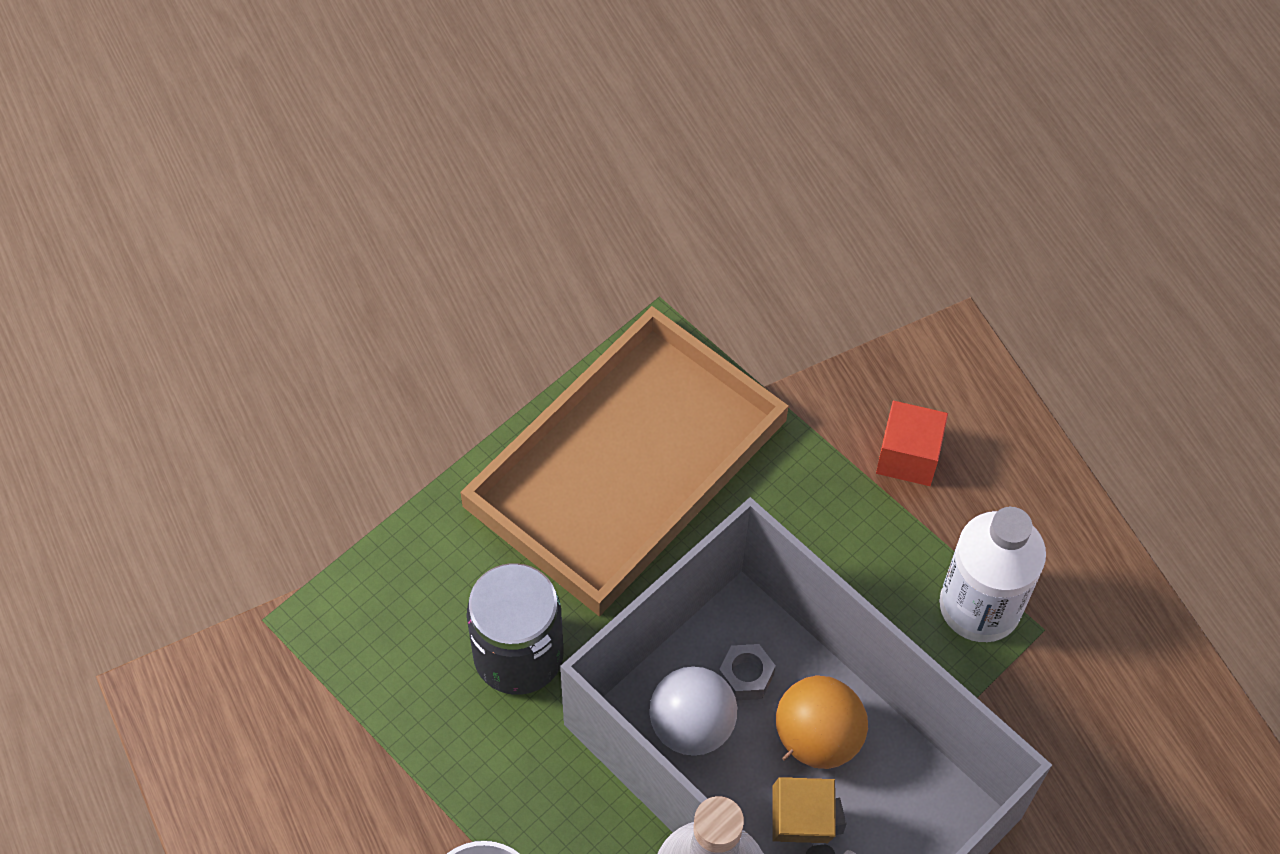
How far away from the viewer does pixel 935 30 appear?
10.144 feet

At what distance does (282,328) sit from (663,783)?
1.53 metres

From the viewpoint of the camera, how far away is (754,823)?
58.99 inches

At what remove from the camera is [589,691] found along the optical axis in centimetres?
142.5

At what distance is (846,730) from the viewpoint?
1470mm

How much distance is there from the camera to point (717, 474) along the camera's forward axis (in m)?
1.62

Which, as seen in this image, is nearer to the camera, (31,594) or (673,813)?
(673,813)

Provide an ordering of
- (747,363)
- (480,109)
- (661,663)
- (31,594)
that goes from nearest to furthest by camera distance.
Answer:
(661,663), (31,594), (747,363), (480,109)

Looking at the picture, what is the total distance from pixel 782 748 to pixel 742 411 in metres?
0.30

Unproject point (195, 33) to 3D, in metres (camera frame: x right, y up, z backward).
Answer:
(-0.696, 0.616, -3.071)

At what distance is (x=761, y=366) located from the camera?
278.4 centimetres

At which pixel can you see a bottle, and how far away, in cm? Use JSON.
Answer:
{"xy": [992, 575], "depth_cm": 148.7}

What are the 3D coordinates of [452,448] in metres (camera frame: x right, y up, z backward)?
(-0.259, -0.030, -2.713)

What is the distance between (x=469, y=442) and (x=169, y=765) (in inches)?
48.37

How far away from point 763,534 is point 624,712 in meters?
0.18

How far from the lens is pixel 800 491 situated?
1.64 meters

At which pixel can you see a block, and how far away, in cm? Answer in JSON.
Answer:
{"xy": [803, 810], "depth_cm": 142.9}

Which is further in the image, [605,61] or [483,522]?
[605,61]

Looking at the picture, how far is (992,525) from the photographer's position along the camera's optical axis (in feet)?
4.82
